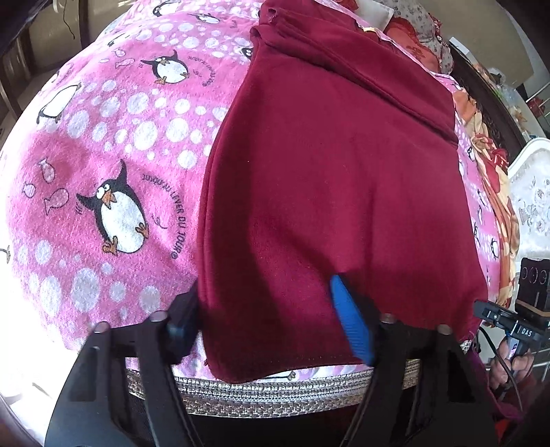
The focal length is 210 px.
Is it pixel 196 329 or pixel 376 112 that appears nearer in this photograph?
pixel 196 329

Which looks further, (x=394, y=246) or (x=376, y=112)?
(x=376, y=112)

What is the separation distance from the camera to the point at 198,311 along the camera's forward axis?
9.3 cm

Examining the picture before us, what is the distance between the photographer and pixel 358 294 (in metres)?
0.093

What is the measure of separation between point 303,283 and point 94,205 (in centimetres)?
13.8

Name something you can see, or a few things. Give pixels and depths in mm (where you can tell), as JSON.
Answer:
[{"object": "dark red fleece garment", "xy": [327, 179], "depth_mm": 151}, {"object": "pink penguin-print fleece blanket", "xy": [103, 155], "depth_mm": 102}, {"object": "floral quilt", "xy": [495, 193]}]

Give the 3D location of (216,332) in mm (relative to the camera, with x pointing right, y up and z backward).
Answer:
(-29, -55, -96)

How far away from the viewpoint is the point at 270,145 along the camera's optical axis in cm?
14.5

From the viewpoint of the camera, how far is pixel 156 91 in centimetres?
12.7

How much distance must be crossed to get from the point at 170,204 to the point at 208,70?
0.137m

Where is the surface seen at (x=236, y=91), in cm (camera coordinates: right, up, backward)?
(-3.1, 11.7, -15.7)

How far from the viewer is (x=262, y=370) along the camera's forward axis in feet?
0.328

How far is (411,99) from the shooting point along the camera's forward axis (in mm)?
243

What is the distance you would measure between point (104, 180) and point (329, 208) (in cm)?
15.3

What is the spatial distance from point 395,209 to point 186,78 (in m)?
0.219

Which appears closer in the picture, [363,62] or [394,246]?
[394,246]

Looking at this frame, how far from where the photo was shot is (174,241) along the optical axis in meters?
0.110

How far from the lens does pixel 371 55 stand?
8.30 inches
